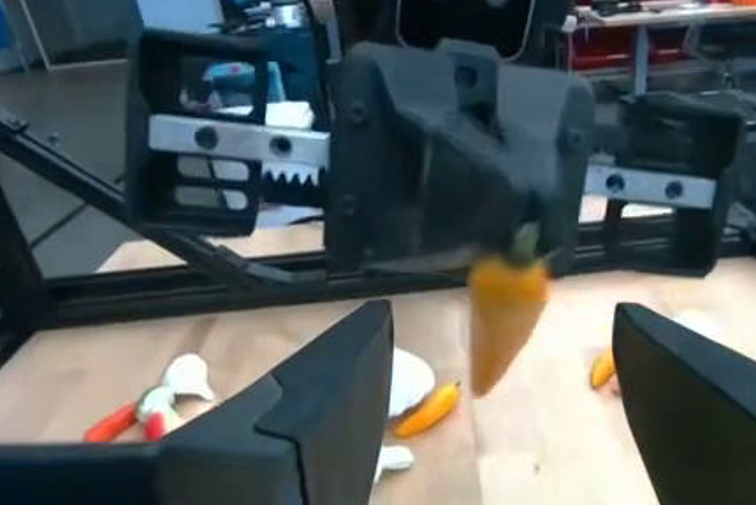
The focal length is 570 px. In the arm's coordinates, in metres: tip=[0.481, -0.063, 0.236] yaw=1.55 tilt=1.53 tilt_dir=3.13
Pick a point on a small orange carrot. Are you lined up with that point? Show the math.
Small orange carrot: at (503, 315)
Going straight down, the gripper lands at: (511, 324)
Error right in the picture: about -0.001 m
Error up in the picture: about 0.000 m
Picture right, in the arm's axes = (cos(yaw), sin(yaw)) = (cos(1.55), sin(1.55)) = (0.021, 1.000)
Picture up, in the arm's axes = (-sin(yaw), cos(yaw)) = (-1.000, 0.021)
Move = error right * picture right + error up * picture up = -0.001 * (0.021, 1.000) + 0.000 * (-1.000, 0.021) = (0.000, -0.001) m
New position = tip + move = (0.481, -0.063) + (0.000, -0.001) = (0.481, -0.064) m
Distance to move = sqrt(0.000^2 + (-0.001)^2) = 0.001 m
Lined up (within 0.02 m)? 0.001 < 0.02, so yes
